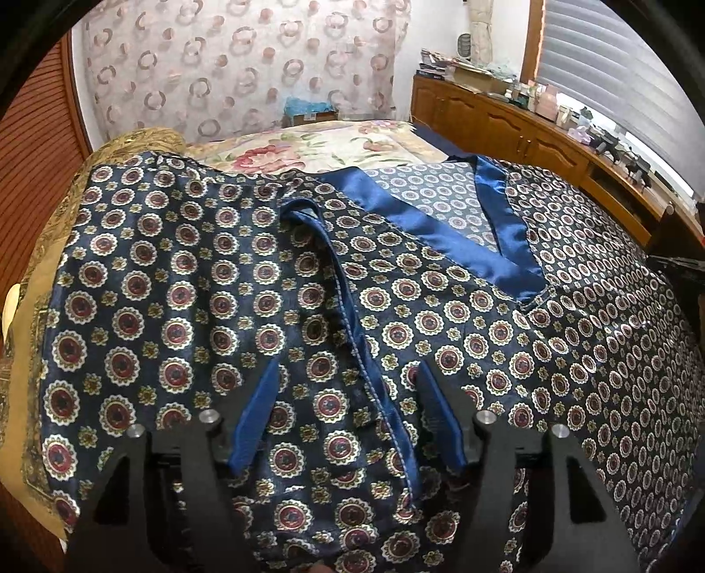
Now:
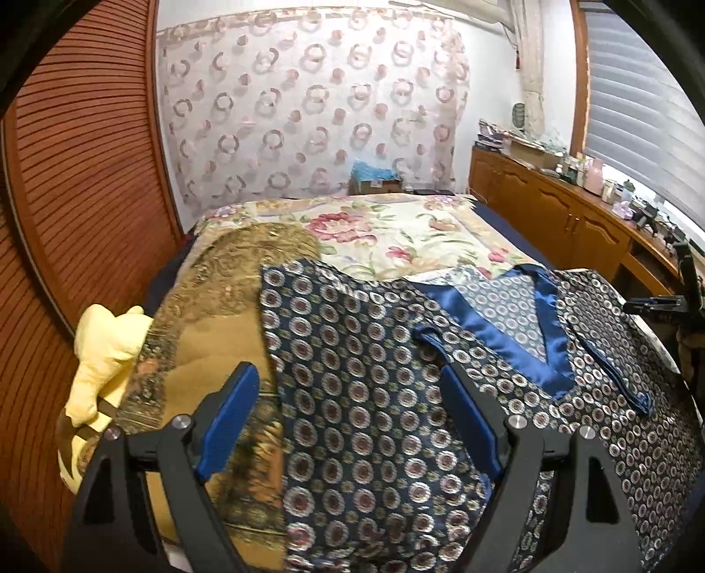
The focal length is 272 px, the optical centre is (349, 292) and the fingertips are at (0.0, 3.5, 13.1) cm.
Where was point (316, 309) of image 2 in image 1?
[140, 198]
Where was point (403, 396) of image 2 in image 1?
[261, 302]
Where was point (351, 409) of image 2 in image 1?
[166, 321]
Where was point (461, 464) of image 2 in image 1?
[356, 411]
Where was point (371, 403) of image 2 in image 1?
[203, 313]
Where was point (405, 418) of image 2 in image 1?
[262, 334]
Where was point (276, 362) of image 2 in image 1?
[61, 261]
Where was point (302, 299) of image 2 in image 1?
[127, 189]
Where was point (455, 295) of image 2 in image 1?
[360, 177]
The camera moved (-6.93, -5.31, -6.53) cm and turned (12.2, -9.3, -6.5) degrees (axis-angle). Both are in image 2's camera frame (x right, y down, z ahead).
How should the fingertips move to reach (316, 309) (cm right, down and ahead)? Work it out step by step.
In image 1: (140, 198)
Lens distortion: too large to triangulate
Depth: about 20.9 cm
Right of the camera = (x - centre x) * depth / focal length = (316 - 349) * 20.9 / 272 = -2.5 cm
Down from the camera = (y - centre y) * depth / focal length = (309 - 292) * 20.9 / 272 = 1.3 cm
From the fingertips = (right, down, depth) - fingertips = (-2.5, 1.3, 20.9) - (0.0, 3.5, 13.1) = (-2.5, -2.2, 7.8) cm
If I closed now, would that point be between the fingertips? no
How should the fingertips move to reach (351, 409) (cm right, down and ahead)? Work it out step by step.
In image 1: (166, 321)
Lens distortion: too large to triangulate
Depth: about 17.4 cm
Right of the camera: about 0.1 cm
Down from the camera: about 8.0 cm
From the fingertips = (right, down, depth) - fingertips = (0.1, 8.0, 17.4) - (0.0, 3.5, 13.1) = (0.1, 4.5, 4.3) cm
If I closed now, would that point be between the fingertips? no
